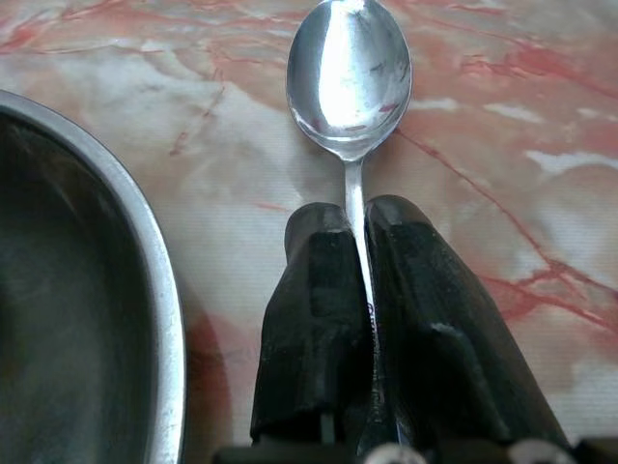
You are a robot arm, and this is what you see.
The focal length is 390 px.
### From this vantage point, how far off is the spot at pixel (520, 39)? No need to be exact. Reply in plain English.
That's 192 millimetres.

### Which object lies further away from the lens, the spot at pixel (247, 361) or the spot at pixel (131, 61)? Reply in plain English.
That would be the spot at pixel (131, 61).

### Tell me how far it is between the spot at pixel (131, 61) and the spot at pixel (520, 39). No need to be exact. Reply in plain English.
It's about 189 millimetres.

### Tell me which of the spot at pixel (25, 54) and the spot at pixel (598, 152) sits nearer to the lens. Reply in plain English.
The spot at pixel (598, 152) sits closer.

